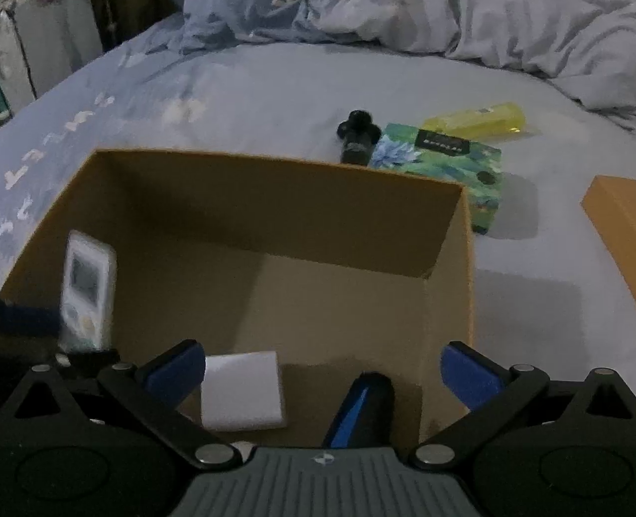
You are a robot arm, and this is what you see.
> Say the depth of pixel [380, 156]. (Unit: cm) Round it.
Depth: 36 cm.
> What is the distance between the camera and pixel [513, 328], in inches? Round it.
11 in from the camera.
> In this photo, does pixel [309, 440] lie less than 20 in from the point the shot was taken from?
Yes.
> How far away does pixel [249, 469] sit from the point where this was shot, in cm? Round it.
Close to 5 cm.
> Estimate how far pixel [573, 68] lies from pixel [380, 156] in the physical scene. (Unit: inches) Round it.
Estimated: 24 in.
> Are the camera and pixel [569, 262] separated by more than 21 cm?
Yes.
